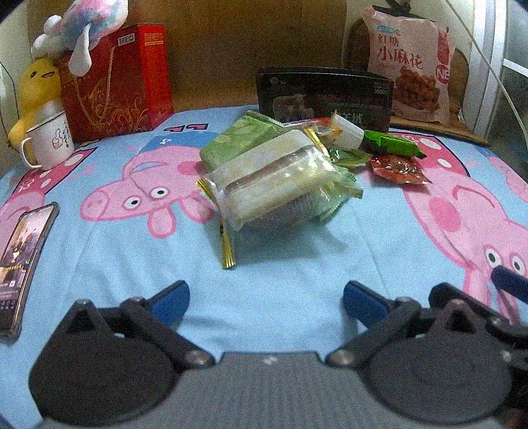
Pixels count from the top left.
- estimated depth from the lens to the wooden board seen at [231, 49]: 39.5 cm
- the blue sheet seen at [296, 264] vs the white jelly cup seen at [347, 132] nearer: The blue sheet
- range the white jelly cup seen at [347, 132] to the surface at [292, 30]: 29.8 cm
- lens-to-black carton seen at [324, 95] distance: 30.5 cm
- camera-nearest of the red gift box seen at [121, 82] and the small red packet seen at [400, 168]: The small red packet
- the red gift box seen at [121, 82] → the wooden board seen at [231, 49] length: 22.4 cm
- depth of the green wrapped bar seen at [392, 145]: 25.7 cm
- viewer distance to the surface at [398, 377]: 4.8 cm
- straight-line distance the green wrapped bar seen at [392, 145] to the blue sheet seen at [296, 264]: 20.0 cm
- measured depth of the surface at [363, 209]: 20.5 cm
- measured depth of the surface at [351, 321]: 13.5 cm
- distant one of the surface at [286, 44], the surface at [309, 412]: The surface at [286, 44]
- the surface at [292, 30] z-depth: 37.1 cm
